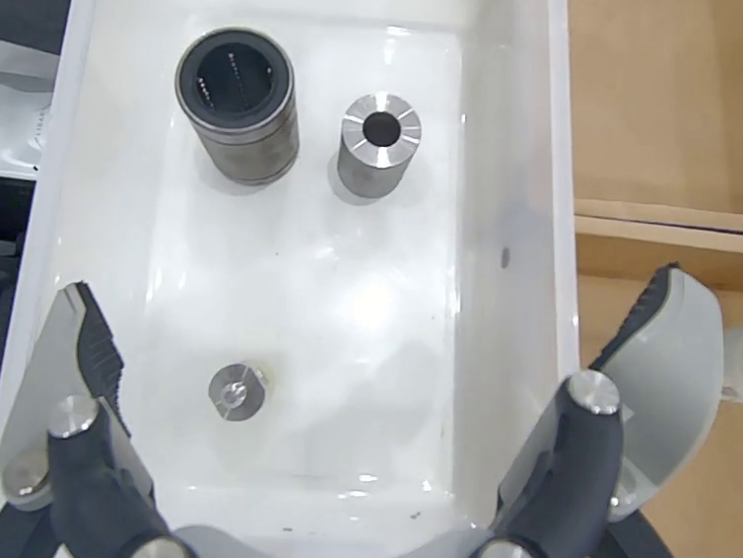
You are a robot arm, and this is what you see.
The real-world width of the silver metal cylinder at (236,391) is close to one inch.
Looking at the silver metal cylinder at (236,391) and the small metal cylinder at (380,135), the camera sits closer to the silver metal cylinder.
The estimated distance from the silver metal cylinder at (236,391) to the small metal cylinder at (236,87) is six inches.
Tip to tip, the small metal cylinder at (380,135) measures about two inches.
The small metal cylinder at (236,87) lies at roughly nine inches from the camera.
